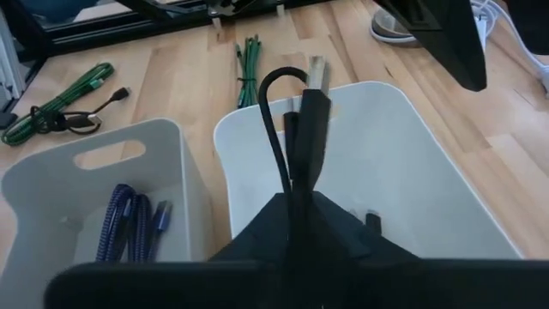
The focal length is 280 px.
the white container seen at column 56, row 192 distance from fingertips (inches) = 9
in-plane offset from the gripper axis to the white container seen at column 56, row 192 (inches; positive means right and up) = [-8, -2]
